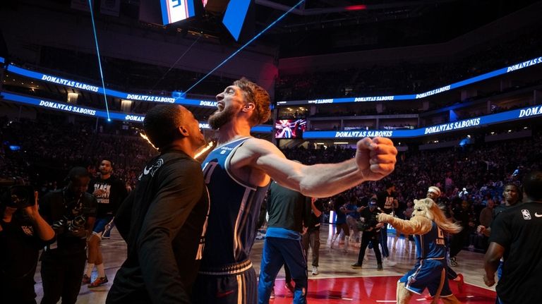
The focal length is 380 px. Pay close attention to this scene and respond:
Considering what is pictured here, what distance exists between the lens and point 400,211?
1694 cm

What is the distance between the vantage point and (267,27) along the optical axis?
33.0 metres

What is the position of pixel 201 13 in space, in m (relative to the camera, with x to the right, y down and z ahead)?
(-2.26, -4.53, 12.25)

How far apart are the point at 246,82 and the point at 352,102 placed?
1481 inches

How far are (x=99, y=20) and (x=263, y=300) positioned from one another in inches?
1430

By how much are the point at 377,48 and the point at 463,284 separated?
3443 centimetres

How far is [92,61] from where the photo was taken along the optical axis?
36344 millimetres

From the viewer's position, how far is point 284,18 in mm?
34812

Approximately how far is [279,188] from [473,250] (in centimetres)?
1130

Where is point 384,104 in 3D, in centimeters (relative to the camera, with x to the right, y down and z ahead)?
(1173, -494, 3872)

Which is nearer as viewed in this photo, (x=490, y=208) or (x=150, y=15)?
(x=490, y=208)

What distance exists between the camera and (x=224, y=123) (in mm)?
2238

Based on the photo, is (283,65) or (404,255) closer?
(404,255)

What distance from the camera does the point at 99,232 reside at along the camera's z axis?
5914 millimetres

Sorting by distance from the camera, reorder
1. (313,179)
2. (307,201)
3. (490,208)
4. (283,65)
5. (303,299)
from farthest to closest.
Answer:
(283,65) → (490,208) → (307,201) → (303,299) → (313,179)

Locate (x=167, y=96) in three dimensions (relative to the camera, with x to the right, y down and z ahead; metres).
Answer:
(-10.07, -5.43, 36.62)

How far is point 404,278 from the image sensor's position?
470 centimetres

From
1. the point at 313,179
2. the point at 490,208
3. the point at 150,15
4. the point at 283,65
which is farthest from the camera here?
the point at 283,65

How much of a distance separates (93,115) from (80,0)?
428 inches

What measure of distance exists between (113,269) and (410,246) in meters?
10.8

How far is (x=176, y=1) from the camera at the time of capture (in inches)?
497

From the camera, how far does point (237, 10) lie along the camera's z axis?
11.9 metres

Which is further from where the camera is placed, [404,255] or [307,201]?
[404,255]
